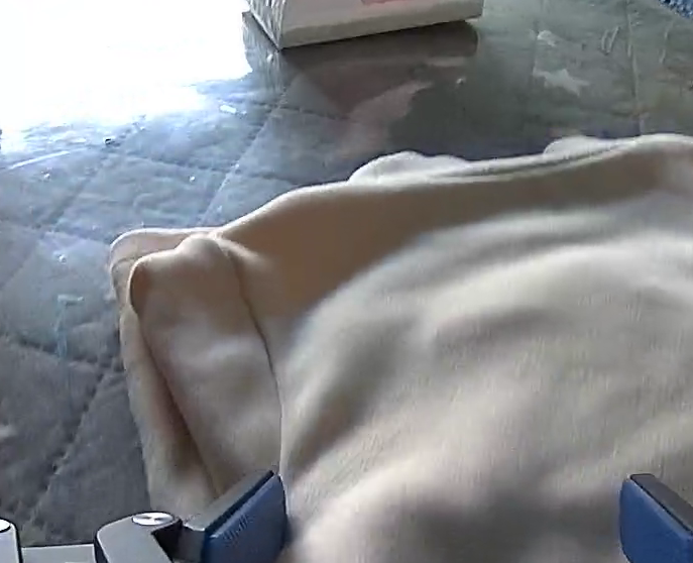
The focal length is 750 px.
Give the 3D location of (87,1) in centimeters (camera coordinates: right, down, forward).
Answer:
(-16.9, -17.6, 43.6)

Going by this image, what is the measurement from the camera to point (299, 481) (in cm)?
16.6

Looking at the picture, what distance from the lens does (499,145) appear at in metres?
0.316

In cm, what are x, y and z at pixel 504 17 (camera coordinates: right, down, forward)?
(9.1, -15.9, 42.4)

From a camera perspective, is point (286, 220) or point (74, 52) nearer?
point (286, 220)

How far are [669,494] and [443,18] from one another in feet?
1.089

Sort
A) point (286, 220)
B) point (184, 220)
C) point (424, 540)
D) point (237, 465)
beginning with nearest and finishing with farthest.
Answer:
point (424, 540) → point (237, 465) → point (286, 220) → point (184, 220)

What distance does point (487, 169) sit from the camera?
0.828 ft

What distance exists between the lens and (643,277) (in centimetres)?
21.4

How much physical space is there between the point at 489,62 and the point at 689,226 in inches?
6.66

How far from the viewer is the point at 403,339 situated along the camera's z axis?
0.657 feet

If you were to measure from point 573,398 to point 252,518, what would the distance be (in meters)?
0.095

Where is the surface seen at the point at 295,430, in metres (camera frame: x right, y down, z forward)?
(-0.013, 0.036, 0.179)

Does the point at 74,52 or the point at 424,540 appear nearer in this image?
the point at 424,540

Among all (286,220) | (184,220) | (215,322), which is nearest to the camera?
(215,322)

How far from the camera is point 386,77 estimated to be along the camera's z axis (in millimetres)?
360

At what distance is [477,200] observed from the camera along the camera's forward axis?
0.801 feet

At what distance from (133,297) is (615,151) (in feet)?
0.587

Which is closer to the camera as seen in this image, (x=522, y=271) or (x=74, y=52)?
(x=522, y=271)

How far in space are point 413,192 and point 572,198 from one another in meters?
0.057

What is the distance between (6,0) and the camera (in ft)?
1.474

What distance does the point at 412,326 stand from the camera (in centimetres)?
20.3

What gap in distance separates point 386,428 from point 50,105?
10.04 inches
